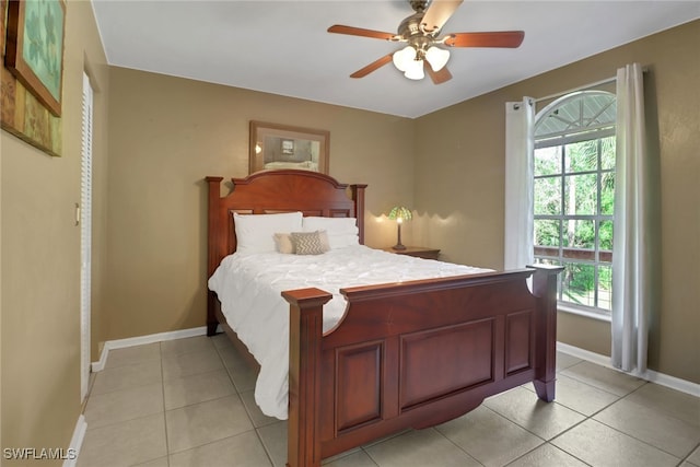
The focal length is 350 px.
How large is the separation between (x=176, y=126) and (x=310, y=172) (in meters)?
1.42

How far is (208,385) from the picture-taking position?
2.50 meters

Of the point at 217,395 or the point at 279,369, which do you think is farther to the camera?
the point at 217,395

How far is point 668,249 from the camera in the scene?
258 cm

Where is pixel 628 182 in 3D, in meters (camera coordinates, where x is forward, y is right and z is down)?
(2.66, 2.13, -0.39)

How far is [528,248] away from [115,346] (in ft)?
13.1

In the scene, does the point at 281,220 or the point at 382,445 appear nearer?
the point at 382,445

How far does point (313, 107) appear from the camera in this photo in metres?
4.12

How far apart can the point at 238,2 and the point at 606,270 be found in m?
3.64

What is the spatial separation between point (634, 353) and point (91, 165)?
429 cm

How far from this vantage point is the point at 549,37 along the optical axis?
270 cm

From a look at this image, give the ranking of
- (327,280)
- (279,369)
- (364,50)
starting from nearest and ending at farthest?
(279,369), (327,280), (364,50)

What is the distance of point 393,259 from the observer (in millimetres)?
3197

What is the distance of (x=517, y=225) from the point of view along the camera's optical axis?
344 cm

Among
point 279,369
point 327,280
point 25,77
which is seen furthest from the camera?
point 327,280

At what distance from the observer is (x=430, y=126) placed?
465cm

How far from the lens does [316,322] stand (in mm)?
1481

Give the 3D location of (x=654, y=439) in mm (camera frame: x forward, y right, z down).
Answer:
(1920, 1684, 1137)

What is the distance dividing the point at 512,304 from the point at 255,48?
2760 mm

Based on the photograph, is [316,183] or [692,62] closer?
[692,62]

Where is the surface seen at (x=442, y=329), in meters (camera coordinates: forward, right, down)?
(1.84, 0.49, 0.51)

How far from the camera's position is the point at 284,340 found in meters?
1.61

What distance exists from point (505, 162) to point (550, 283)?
172 cm
